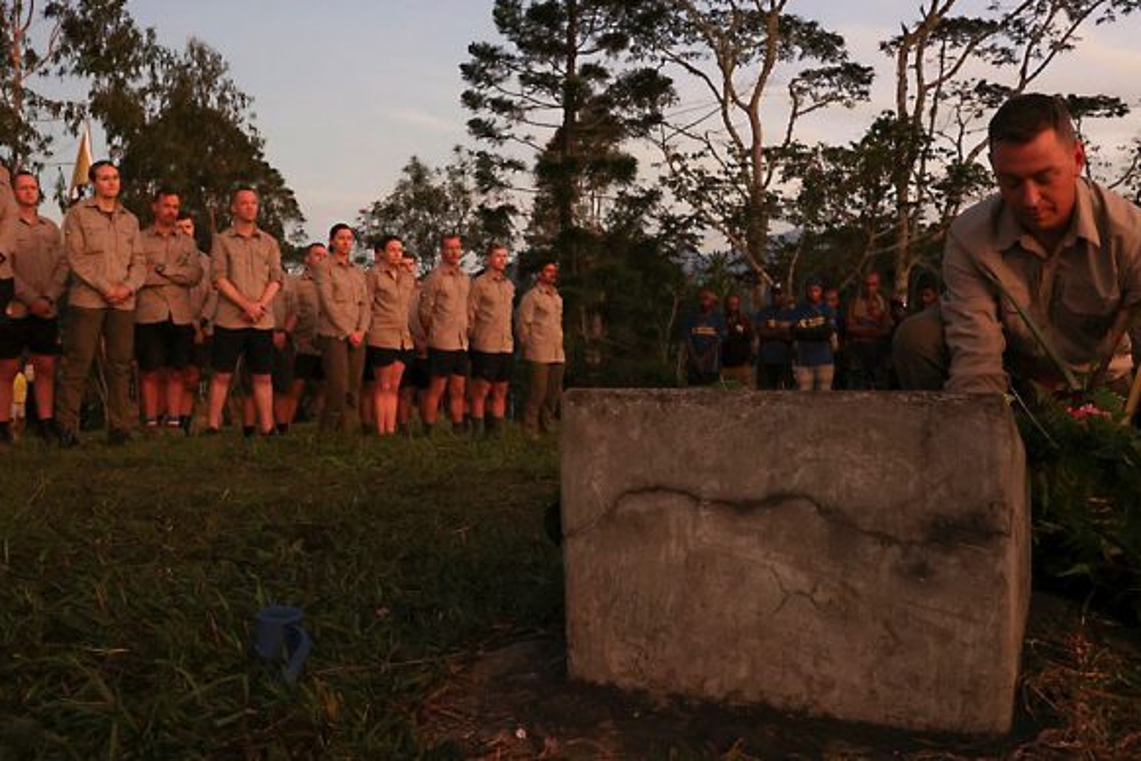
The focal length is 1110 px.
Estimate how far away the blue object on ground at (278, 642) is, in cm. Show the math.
Opposite edges: (283, 604), (283, 680)
True size ≈ 18.9 cm
Size in pixels = 680 − 604 = 76 px
Depth = focal length × true size ÷ size in pixels = 1110 × 18.9 ÷ 76 = 276.0 cm
